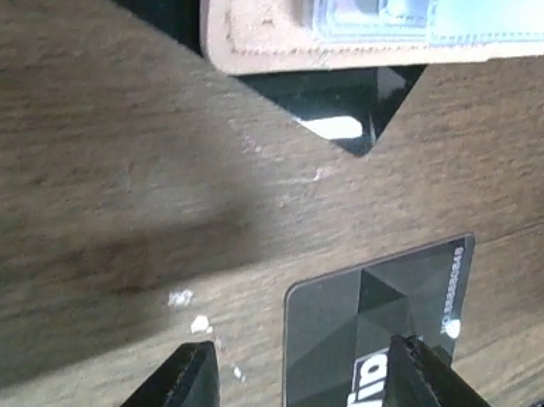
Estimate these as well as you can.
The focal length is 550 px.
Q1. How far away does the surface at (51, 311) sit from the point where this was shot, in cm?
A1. 9.5 cm

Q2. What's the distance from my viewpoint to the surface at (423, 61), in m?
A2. 0.099 m

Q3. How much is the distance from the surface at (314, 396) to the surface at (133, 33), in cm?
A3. 9.7 cm

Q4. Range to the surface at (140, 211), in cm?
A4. 9.4 cm

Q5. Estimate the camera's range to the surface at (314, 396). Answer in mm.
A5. 137 mm

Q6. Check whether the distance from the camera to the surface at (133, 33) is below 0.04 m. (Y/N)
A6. N

